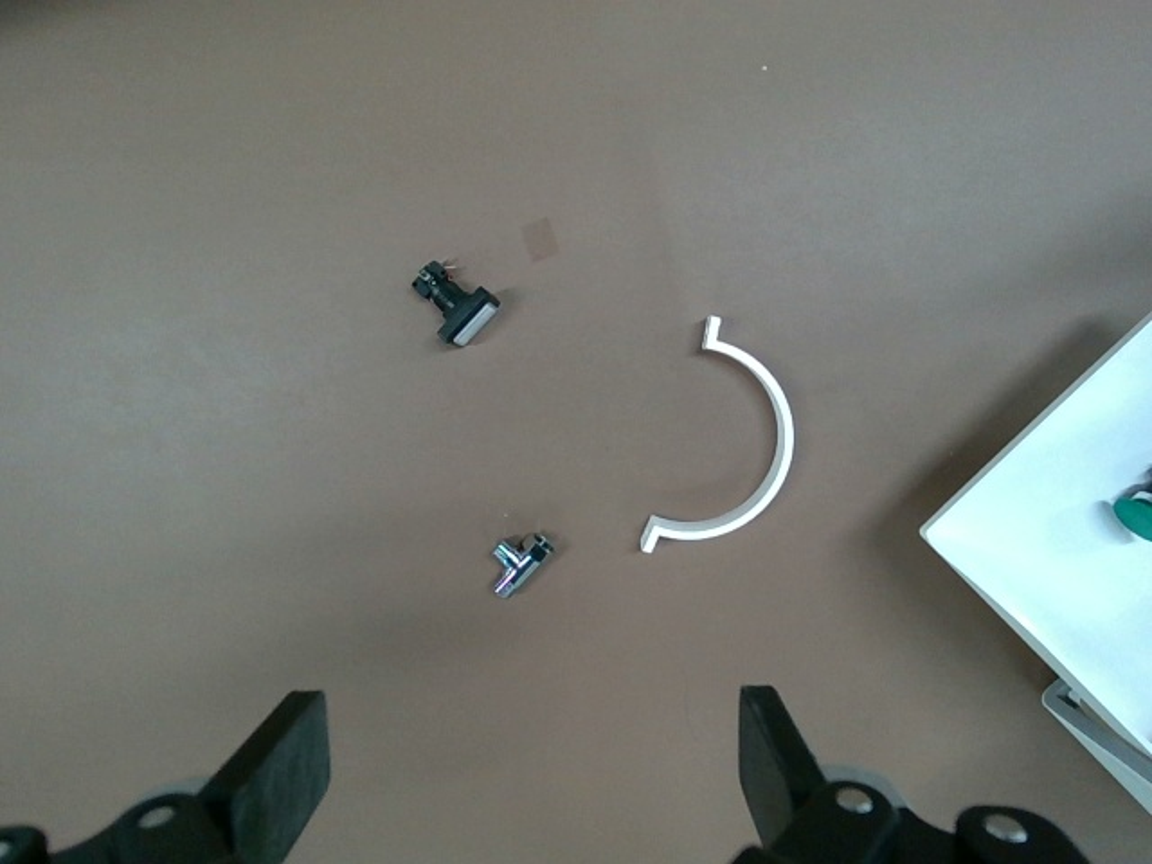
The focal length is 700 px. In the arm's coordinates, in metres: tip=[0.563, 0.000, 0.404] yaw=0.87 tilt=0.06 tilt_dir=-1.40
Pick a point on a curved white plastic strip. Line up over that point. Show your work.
Curved white plastic strip: pixel (674, 530)
Where the gripper would land: (588, 449)
Gap right in the picture ≈ 0.068 m
Gap up in the picture ≈ -0.065 m
Picture right, in the arm's axes = (cos(yaw), sin(yaw)) = (cos(0.87), sin(0.87)) = (0.645, 0.764)
Picture up, in the arm's axes = (-sin(yaw), cos(yaw)) = (-0.764, 0.645)
Move = gap right × picture right + gap up × picture up = 0.068 × (0.645, 0.764) + (-0.065) × (-0.764, 0.645) = (0.094, 0.010) m
Goal = tip + move = (0.563, 0.000) + (0.094, 0.010) = (0.657, 0.010) m
Distance to move = √(0.094² + 0.010²) = 0.095 m
Lined up before moving (within 0.02 m)? 0.095 ≥ 0.02, so no
